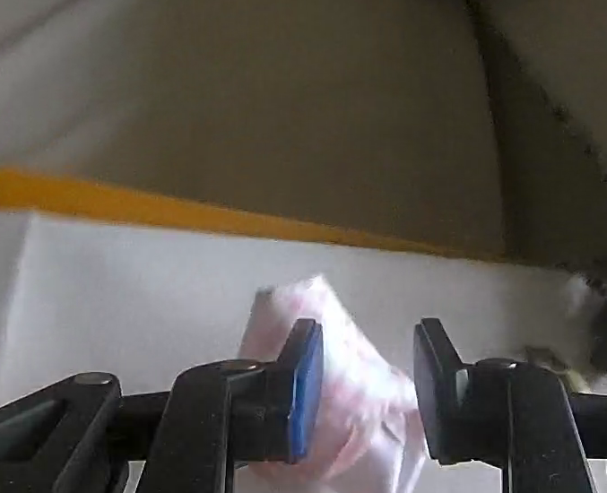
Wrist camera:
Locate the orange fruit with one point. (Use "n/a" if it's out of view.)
n/a
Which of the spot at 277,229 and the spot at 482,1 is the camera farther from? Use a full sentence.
Measured from the camera, the farther of the spot at 277,229 and the spot at 482,1 is the spot at 482,1.
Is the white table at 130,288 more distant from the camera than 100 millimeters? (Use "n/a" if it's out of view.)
Yes
